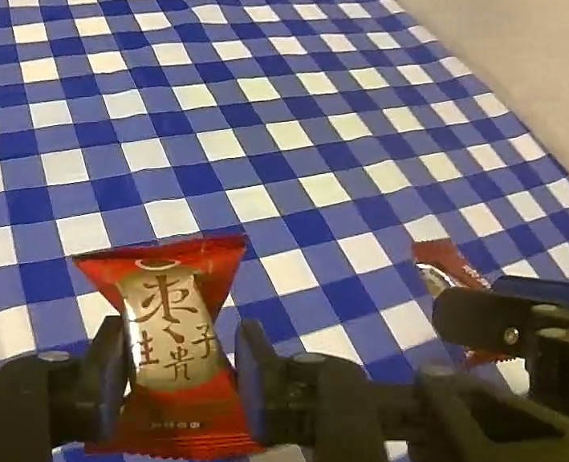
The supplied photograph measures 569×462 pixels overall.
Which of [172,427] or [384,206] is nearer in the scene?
[172,427]

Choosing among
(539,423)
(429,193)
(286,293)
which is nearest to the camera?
(539,423)

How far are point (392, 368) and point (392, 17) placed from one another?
1.354 ft

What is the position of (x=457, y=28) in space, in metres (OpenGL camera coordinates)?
(0.185, 0.204, -0.579)

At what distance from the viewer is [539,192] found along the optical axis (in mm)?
472

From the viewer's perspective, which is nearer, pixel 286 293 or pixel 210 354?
pixel 210 354

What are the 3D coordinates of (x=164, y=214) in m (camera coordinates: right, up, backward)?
(-0.073, 0.010, -0.361)

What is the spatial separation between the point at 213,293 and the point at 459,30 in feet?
1.68

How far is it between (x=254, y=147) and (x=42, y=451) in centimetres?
36.4

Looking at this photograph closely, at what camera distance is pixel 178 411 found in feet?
0.47

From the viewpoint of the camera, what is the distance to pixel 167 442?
0.14m

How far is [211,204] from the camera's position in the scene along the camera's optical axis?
376 millimetres

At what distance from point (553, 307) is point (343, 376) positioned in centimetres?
9.7

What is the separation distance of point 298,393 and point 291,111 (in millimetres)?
376

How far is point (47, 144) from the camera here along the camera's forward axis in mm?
374

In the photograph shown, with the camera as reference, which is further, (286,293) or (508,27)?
(508,27)

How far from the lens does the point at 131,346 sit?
0.14 metres

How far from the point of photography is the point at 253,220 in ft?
1.23

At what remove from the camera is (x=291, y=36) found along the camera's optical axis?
534 mm

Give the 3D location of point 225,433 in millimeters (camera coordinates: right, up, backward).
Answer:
(-14, -51, -145)

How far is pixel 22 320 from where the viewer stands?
0.29 m

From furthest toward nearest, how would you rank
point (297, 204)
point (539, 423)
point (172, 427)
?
point (297, 204), point (172, 427), point (539, 423)
